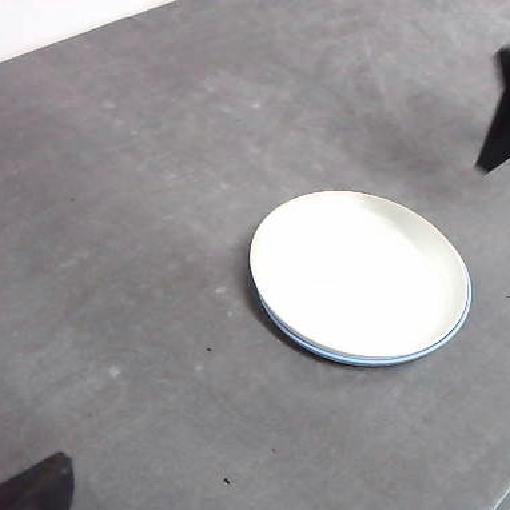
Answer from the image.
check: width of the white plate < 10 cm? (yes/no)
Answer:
no
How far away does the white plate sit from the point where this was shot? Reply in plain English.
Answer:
About 57.8 cm.
